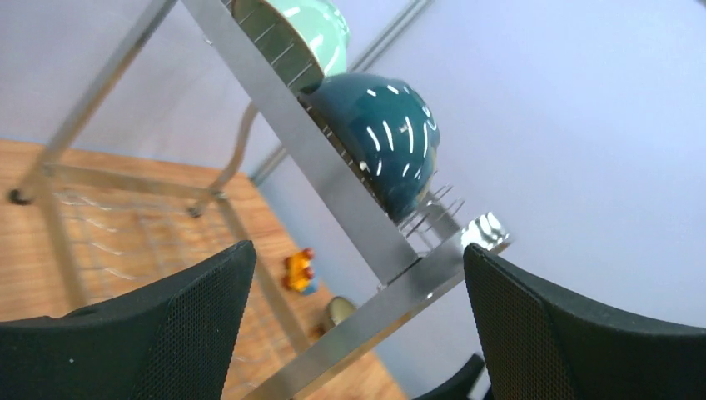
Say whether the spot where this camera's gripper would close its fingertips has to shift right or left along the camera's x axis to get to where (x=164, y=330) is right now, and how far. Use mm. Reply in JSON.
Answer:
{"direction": "left", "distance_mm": 44}

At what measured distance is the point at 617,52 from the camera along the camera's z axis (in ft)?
2.274

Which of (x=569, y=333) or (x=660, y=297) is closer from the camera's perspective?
(x=569, y=333)

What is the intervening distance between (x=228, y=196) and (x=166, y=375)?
30.38 inches

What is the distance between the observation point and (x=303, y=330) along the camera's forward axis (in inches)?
25.21

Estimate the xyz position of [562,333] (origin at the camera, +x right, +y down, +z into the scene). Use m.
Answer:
(0.043, 0.028, 0.076)

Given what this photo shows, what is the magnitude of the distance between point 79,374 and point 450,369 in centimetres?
85.2

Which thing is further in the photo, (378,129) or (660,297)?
(660,297)

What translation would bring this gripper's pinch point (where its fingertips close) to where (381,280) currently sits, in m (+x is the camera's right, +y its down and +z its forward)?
(0.015, 0.030, 0.079)

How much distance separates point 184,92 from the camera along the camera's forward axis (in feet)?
2.068

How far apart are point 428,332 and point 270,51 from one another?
27.78 inches

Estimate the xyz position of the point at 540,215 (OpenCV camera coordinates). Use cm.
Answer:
(37.3, 2.4, 73.5)

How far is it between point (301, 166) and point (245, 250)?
0.133 meters

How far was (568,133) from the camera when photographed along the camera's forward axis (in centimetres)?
72.0

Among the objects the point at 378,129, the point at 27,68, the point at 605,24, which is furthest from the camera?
the point at 605,24

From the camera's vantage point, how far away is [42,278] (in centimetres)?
40.6

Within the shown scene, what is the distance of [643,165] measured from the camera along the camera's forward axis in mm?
672

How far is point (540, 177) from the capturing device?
29.00 inches

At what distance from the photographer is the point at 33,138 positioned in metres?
0.521

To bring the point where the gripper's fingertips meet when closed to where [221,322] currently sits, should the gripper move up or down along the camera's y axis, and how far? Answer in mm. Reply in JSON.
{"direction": "down", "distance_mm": 19}

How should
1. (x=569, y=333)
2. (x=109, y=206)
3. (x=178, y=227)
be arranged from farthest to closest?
1. (x=178, y=227)
2. (x=109, y=206)
3. (x=569, y=333)

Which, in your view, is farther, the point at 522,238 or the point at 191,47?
the point at 522,238

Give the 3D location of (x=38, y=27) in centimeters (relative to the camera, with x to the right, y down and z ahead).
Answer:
(-37.8, -20.8, 42.0)

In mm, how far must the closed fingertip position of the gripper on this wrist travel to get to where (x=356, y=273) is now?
747

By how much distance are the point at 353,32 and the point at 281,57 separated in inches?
22.23

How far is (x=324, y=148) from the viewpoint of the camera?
0.254 m

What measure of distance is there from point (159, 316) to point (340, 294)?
0.839 metres
